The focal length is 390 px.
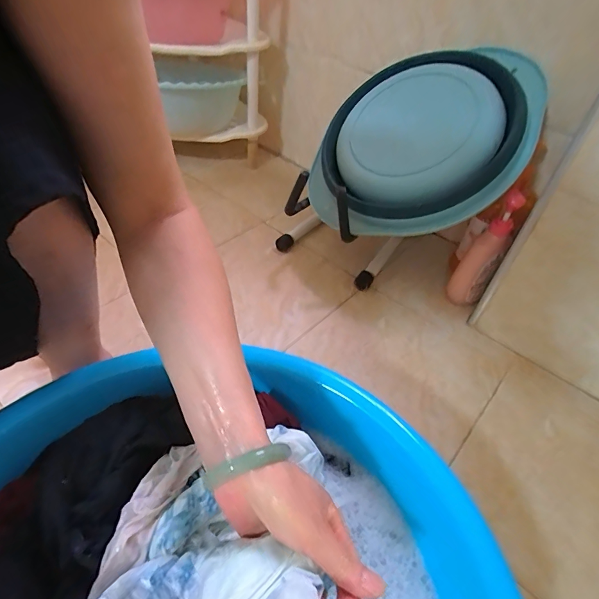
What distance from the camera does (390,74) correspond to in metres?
0.722

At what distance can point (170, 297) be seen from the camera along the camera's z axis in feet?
1.011

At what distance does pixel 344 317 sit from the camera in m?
0.708

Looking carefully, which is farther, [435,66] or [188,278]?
[435,66]

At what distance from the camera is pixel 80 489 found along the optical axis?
29.0 centimetres

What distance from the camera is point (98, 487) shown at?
0.963 ft

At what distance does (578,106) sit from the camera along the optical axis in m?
0.613

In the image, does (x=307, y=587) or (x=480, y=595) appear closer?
(x=307, y=587)

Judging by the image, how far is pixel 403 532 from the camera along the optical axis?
0.377 metres

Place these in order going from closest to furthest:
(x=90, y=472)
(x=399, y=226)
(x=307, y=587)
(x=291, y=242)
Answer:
1. (x=307, y=587)
2. (x=90, y=472)
3. (x=399, y=226)
4. (x=291, y=242)

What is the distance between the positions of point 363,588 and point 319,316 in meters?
0.482

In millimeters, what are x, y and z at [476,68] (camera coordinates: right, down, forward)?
(301, -393, 661)

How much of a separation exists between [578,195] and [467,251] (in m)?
0.244

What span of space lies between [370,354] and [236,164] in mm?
692

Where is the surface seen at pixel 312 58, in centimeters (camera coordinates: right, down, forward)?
(3.2, -58.1, 93.8)

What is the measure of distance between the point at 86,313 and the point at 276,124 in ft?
2.908

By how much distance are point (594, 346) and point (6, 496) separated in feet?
2.419

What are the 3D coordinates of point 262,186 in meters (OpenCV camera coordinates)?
(-0.098, -0.298, 1.029)

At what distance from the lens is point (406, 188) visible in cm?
66.6

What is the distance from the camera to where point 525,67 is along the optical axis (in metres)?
0.636

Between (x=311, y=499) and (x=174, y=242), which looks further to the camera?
(x=174, y=242)

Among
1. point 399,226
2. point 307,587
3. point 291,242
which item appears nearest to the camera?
point 307,587

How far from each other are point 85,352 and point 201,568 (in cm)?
27.4
